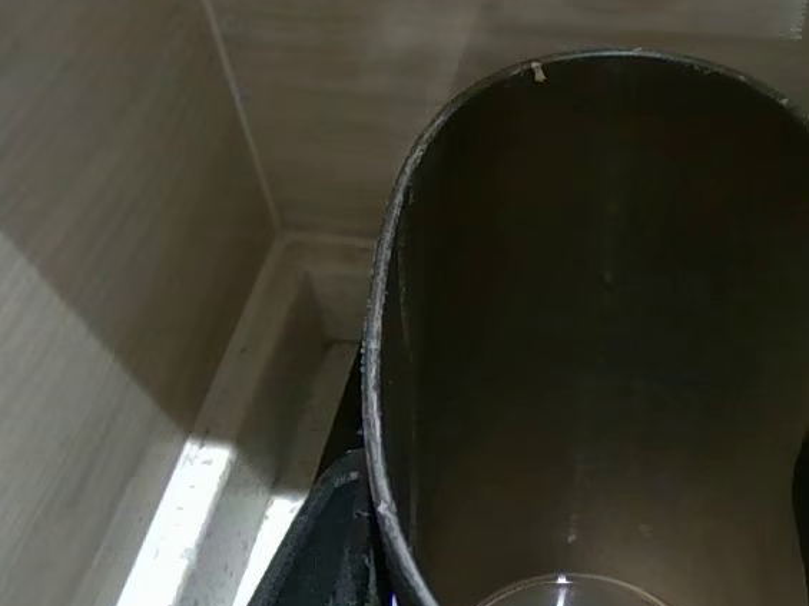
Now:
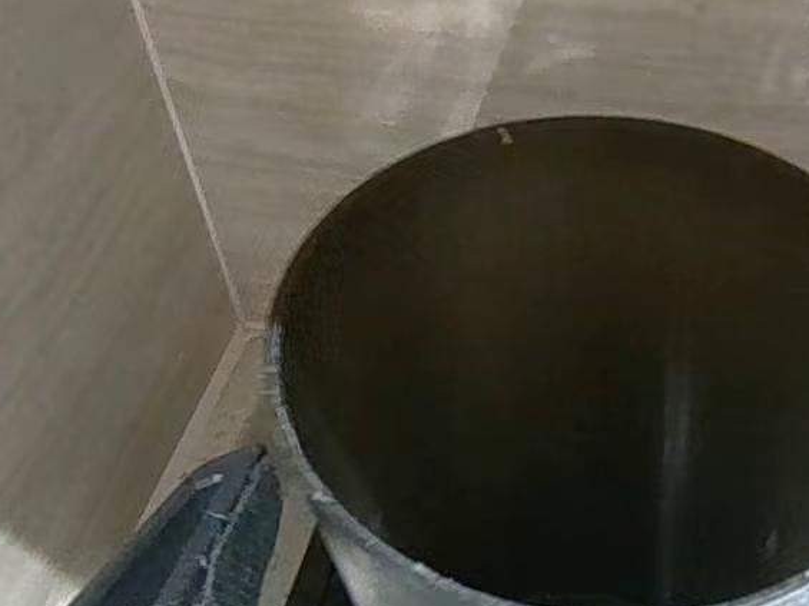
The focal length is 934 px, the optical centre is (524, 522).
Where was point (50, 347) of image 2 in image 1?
[151, 235]
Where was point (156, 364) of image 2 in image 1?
[220, 259]
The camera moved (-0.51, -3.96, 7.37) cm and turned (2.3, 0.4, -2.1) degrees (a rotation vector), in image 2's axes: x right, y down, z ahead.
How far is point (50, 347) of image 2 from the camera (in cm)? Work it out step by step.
Same point in image 1: (151, 235)
Lens distortion: small
Without the rotation = (151, 235) rotated by (-2.3, -0.4, 2.1) degrees = (158, 261)
Shift in x = 158 - 50 = 108 px
Pixels from centre = 158 - 524 = -366 px
Depth = (focal length * move right - pixels from centre * move ahead) / shift = (934 * (-0.51) - (-366) * 7.37) / 108 = (-476.34 - (-2697.42)) / 108 = 2221.08 / 108 = 20.6 cm
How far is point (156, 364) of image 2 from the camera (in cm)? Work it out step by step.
Same point in image 1: (220, 259)
Lens distortion: small
Without the rotation = (220, 259) rotated by (-2.3, -0.4, 2.1) degrees = (225, 288)
Shift in y = 288 - 364 = -76 px
Pixels from centre = 288 - 522 = -234 px
Depth = (focal length * move down - pixels from centre * move ahead) / shift = (934 * (-3.96) - (-234) * 7.37) / (-76) = (-3698.64 - (-1724.58)) / (-76) = -1974.06 / (-76) = 26.0 cm
